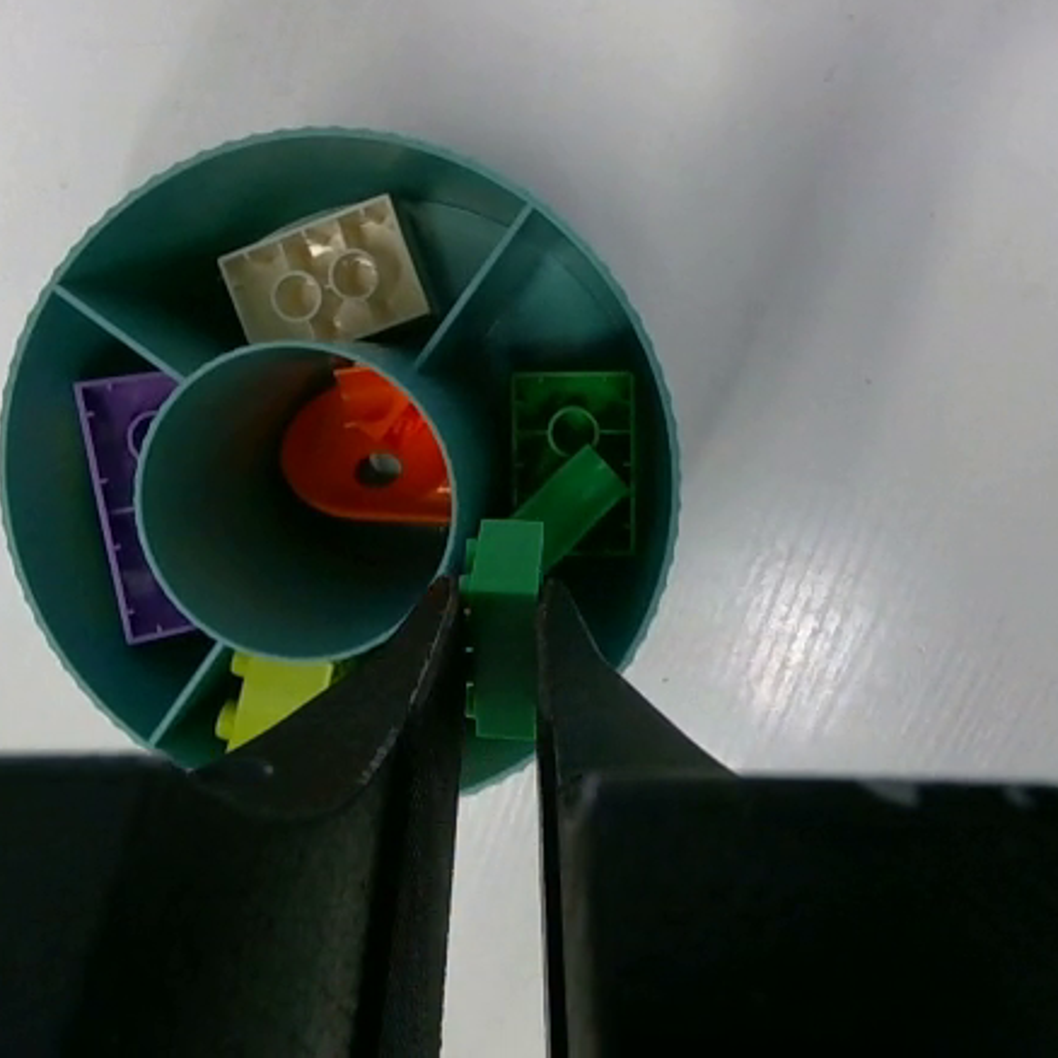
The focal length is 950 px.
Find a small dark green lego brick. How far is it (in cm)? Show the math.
Location: (503, 580)
Edge pixels: (493, 736), (503, 519)
Size in the image = √((503 − 493)² + (736 − 519)²) = 217 px
Real size ≈ 3.3 cm
Distance = focal length × real size / size in the image = 950 × 3.3 / 217 = 14.4 cm
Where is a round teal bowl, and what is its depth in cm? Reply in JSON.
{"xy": [315, 170], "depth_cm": 21.5}
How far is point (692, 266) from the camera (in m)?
0.28
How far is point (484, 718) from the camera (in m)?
0.14
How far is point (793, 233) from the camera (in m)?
0.28
